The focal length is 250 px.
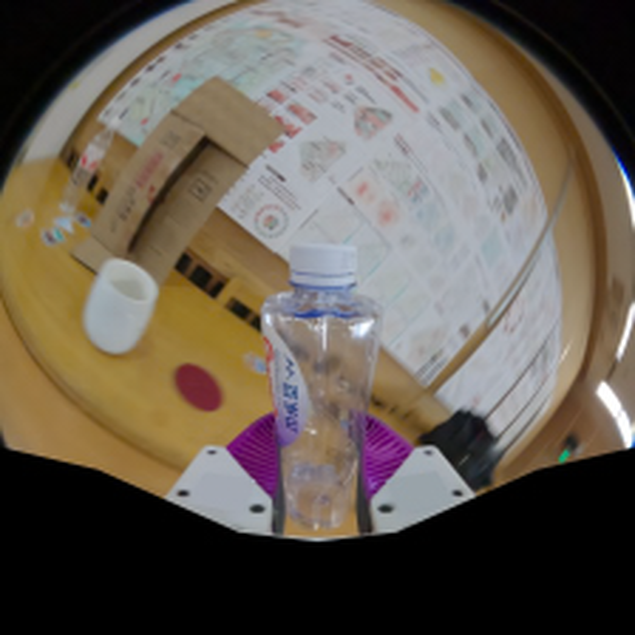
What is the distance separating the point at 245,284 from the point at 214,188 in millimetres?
293

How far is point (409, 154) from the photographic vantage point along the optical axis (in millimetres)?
581

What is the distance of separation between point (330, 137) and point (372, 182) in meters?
0.175

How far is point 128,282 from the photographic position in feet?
0.842

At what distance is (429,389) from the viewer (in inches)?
39.66

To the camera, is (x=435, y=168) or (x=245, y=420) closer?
(x=245, y=420)

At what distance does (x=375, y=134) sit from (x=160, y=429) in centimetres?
79.9

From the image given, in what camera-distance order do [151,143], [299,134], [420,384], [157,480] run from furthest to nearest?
[420,384], [299,134], [151,143], [157,480]

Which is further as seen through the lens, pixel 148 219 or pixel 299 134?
pixel 299 134

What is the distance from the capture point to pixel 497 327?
0.976 m

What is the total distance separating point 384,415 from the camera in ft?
2.997

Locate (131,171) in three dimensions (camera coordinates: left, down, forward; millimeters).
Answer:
(350, -273, 295)

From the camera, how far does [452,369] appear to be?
38.88 inches

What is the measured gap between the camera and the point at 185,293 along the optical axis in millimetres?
519

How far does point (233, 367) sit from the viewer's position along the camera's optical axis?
1.507ft

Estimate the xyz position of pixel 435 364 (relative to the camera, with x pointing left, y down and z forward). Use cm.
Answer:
(-49.2, 20.0, 94.7)

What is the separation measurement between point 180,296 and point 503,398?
6.416ft

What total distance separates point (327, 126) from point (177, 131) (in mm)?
397

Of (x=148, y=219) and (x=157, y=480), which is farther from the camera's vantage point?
(x=148, y=219)

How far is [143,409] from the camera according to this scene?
226mm

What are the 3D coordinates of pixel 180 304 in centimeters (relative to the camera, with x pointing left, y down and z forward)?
(29.1, -2.5, 46.7)

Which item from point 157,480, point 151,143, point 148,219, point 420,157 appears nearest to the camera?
point 157,480

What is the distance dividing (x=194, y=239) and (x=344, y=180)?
432 mm
